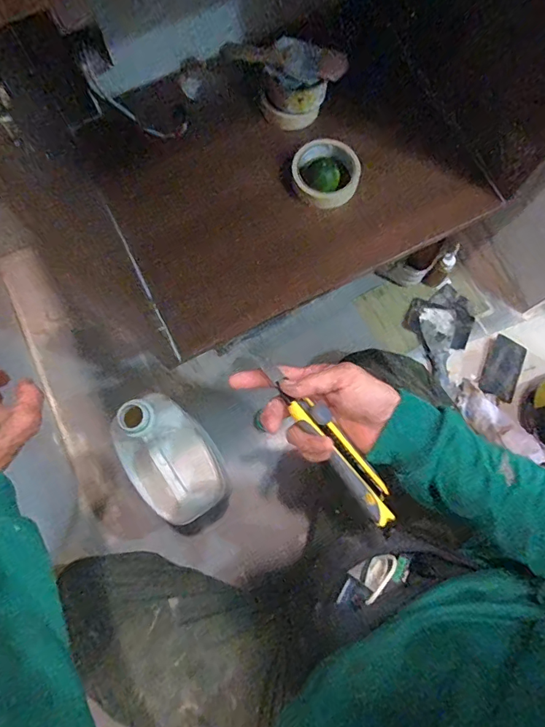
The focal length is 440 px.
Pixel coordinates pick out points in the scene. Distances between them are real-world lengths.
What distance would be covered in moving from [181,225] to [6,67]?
306 mm

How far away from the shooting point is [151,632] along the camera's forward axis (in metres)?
0.505

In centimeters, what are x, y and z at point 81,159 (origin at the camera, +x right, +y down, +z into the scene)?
(-29.0, -31.0, 66.8)

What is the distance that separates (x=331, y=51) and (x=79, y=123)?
0.373 meters

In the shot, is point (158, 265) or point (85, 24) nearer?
point (85, 24)

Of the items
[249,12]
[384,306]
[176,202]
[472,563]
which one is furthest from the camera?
[384,306]

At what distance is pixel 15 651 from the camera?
30.2cm

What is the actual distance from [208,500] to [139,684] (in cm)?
21.2

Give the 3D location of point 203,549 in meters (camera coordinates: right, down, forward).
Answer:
(-0.117, 0.313, 0.742)

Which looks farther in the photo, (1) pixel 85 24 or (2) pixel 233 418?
(2) pixel 233 418

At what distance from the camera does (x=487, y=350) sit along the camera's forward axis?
33.39 inches

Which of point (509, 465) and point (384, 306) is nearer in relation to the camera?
point (509, 465)

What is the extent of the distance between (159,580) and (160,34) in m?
0.719

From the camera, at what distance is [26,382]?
432 millimetres

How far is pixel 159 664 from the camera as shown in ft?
1.599

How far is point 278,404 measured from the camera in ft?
1.350

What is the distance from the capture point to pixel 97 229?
0.728 metres

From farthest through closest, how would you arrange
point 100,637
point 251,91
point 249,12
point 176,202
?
1. point 176,202
2. point 251,91
3. point 249,12
4. point 100,637

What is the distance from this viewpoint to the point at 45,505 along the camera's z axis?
2.350ft

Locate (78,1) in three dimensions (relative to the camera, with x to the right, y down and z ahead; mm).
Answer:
(-246, -460, 560)

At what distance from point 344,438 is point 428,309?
1.747 feet

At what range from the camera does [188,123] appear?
66.7 centimetres

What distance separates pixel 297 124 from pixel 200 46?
16.7cm
